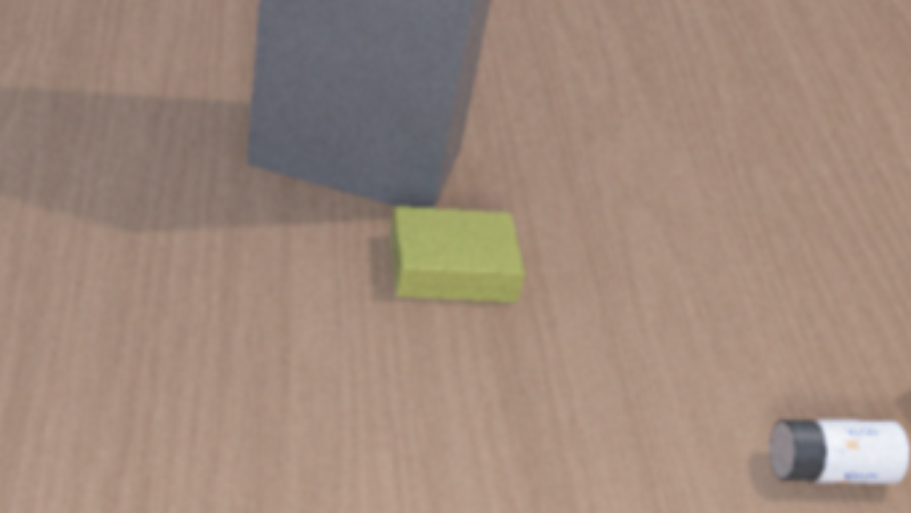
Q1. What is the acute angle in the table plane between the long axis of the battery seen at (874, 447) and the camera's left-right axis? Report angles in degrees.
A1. 7

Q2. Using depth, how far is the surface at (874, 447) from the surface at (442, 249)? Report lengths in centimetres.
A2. 20.8

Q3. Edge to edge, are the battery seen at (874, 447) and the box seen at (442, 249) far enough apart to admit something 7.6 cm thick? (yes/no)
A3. Yes.

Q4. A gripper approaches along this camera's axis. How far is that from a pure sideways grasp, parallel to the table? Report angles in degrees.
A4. 39

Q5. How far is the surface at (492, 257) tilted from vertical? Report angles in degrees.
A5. 88

